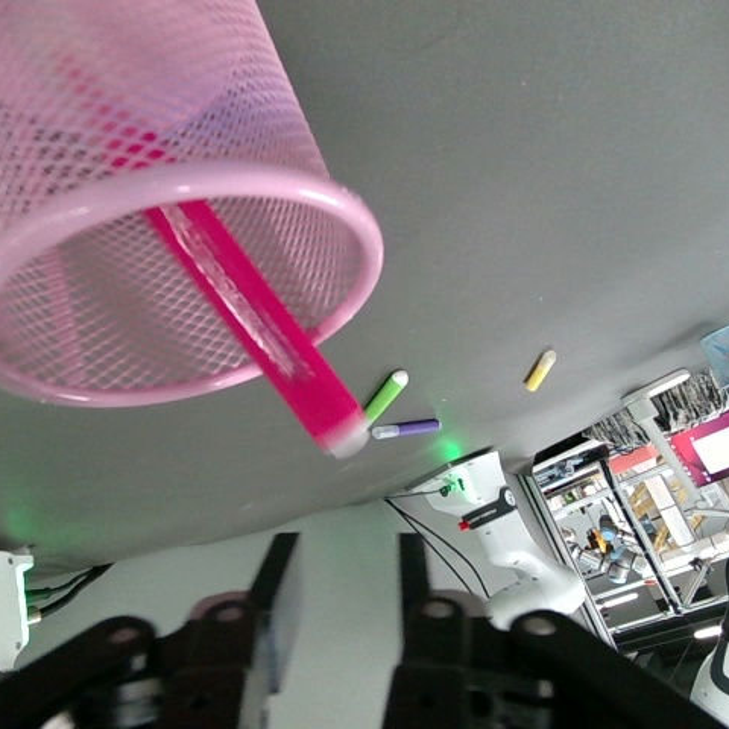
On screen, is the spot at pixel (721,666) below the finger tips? Yes
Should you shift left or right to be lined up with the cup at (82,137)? left
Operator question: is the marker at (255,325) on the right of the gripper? No
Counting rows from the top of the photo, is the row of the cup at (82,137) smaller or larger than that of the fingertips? Smaller
